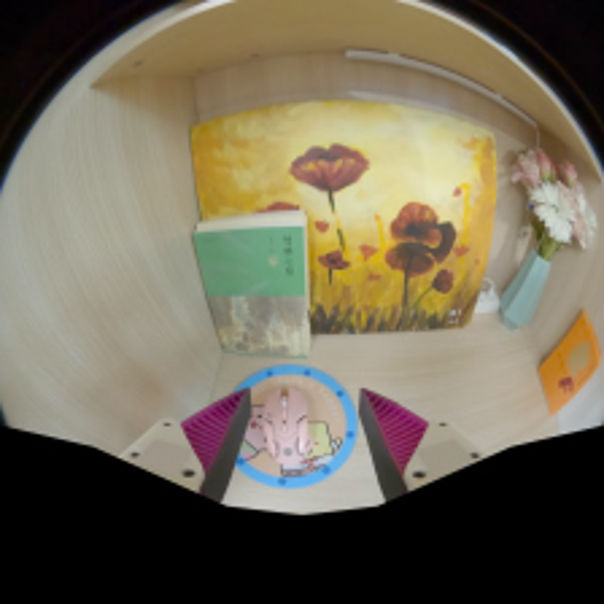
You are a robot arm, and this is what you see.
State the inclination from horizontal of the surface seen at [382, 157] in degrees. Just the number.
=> 78
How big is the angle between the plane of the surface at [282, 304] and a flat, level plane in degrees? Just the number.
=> 77
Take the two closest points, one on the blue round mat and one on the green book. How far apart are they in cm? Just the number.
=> 1.9
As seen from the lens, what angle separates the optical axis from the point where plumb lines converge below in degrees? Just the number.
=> 46
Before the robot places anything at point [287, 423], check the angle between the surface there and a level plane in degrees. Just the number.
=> 7
